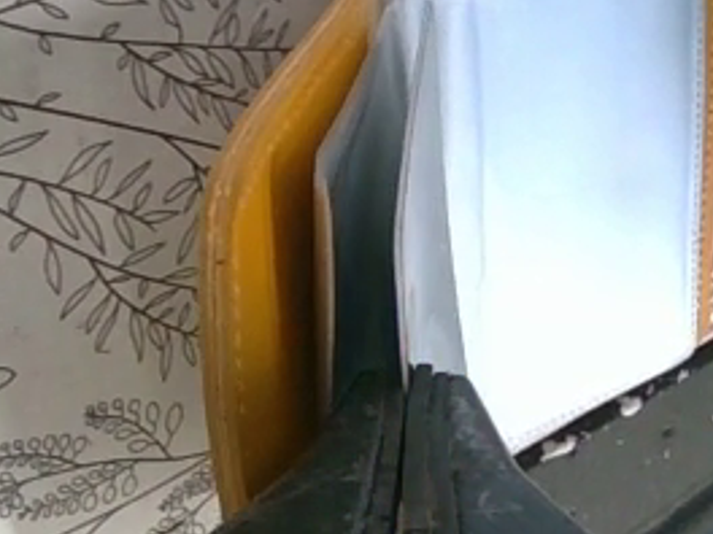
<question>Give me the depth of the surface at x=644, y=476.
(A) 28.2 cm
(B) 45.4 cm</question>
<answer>(A)</answer>
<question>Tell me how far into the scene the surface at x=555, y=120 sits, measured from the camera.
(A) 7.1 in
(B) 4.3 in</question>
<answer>(A)</answer>
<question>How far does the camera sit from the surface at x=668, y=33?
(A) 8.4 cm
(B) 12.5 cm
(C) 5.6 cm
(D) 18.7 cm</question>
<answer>(D)</answer>
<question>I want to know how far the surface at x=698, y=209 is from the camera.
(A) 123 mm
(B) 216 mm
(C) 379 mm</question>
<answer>(B)</answer>
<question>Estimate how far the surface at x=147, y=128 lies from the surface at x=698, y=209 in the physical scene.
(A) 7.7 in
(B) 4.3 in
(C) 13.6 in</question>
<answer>(B)</answer>
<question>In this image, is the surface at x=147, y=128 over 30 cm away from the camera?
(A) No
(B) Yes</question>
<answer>(A)</answer>
